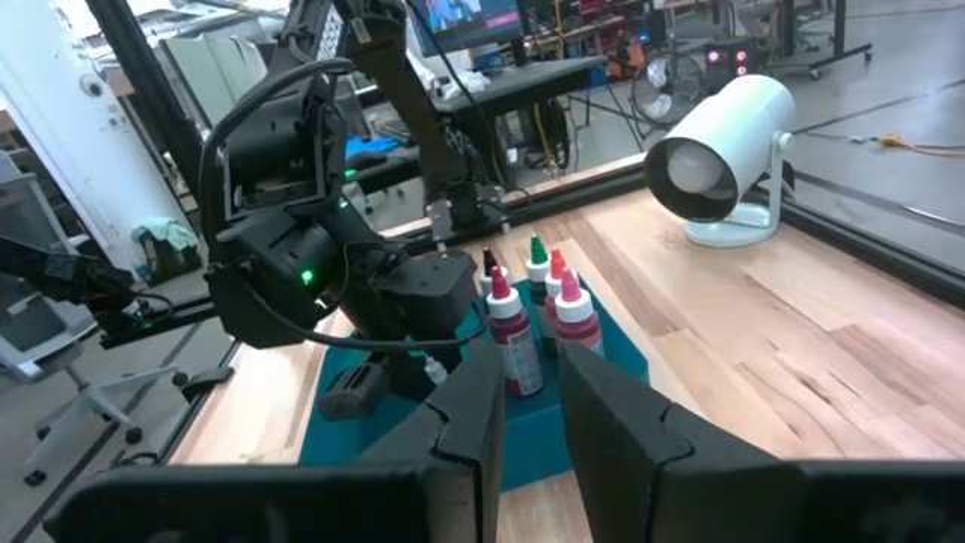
Horizontal move in the image needed to bring the blue tray at pixel [336, 439] to the bottle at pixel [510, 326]: right.
Vertical direction of the bottle from the blue tray at pixel [336, 439] in the frame: up
